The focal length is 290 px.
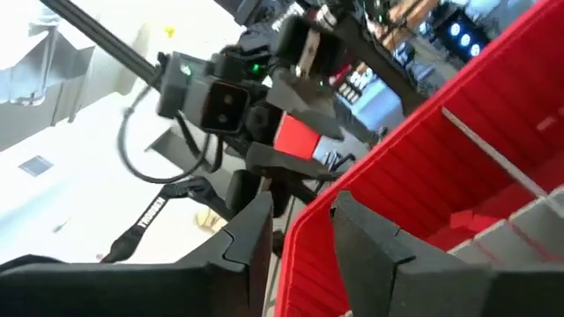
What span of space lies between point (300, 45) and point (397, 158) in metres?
0.293

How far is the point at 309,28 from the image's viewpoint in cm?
24.5

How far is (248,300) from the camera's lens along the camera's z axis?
2.31 inches

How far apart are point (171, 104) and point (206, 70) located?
0.049 meters

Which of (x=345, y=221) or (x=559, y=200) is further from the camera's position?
(x=559, y=200)

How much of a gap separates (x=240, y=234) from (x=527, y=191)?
535mm

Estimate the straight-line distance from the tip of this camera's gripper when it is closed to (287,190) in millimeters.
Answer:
179

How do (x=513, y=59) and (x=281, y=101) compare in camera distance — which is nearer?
(x=281, y=101)

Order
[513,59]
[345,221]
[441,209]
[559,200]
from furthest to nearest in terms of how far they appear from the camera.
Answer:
[441,209], [513,59], [559,200], [345,221]

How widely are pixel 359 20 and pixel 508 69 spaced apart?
24.5 centimetres

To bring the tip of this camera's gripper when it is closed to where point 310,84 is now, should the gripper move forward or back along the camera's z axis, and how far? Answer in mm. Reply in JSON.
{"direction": "forward", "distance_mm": 139}

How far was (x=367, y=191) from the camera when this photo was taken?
50.1 cm

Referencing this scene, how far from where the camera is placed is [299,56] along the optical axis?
25.0cm

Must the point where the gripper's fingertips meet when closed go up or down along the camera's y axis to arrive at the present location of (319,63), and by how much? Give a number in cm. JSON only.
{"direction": "up", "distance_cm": 10.4}

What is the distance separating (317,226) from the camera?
544 mm

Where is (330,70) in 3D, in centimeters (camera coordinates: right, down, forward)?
(4.6, -8.2, 26.6)

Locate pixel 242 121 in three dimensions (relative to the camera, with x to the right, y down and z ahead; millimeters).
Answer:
(-35, -33, 264)

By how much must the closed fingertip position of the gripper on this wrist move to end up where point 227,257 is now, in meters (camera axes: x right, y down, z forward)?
(-0.022, 0.003, -0.048)

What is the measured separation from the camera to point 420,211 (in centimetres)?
50.9

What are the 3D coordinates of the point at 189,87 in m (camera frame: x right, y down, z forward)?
(-0.088, -0.069, 0.279)

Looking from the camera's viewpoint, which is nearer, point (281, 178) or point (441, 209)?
point (281, 178)

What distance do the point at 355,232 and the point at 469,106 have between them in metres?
0.432

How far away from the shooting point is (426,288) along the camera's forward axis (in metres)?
0.048

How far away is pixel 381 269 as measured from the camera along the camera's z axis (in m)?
0.064

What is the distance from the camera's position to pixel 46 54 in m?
2.379

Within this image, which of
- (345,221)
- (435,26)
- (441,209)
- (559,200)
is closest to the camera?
(345,221)

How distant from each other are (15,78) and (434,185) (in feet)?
10.012
